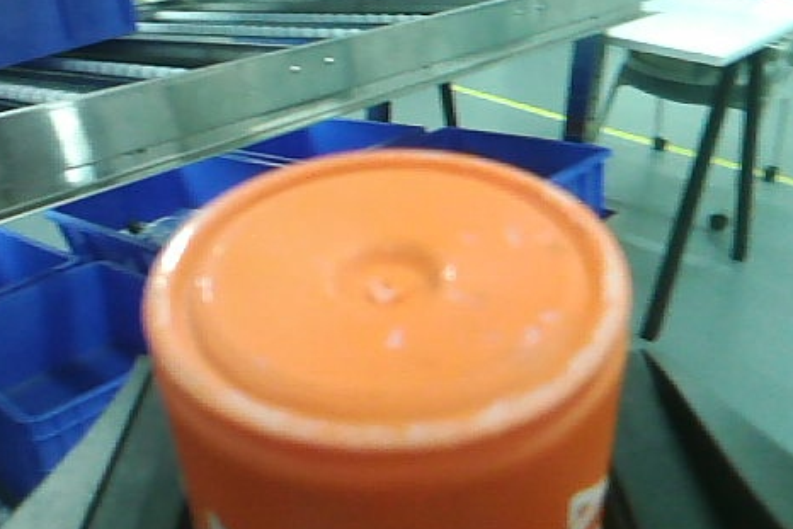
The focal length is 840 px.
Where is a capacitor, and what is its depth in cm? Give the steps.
Pixel: (388, 344)
Edge pixels: (159, 382), (621, 382)
Apparent size = 621 - 159 = 462 px
Physical size: about 4.2 cm
Depth = focal length * physical size / apparent size = 840 * 4.2 / 462 = 7.6 cm
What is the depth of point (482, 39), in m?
1.085
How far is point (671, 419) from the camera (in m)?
0.096
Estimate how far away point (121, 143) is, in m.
0.835
